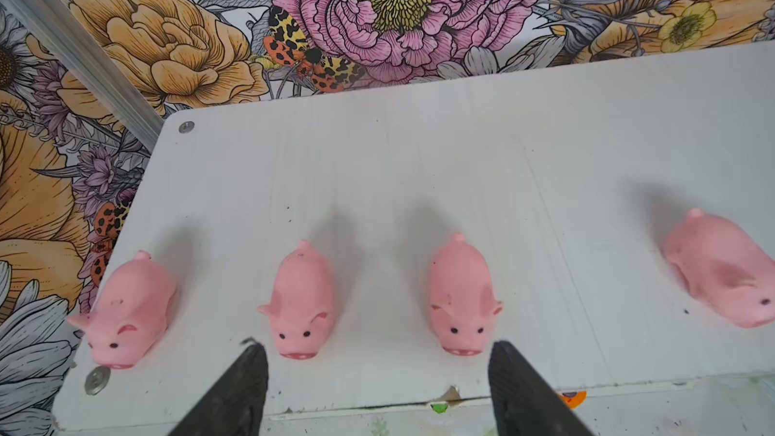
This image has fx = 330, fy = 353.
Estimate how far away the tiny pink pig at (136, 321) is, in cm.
15.6
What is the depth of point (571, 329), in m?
0.156
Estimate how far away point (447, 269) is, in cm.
15.3
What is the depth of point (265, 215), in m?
0.205
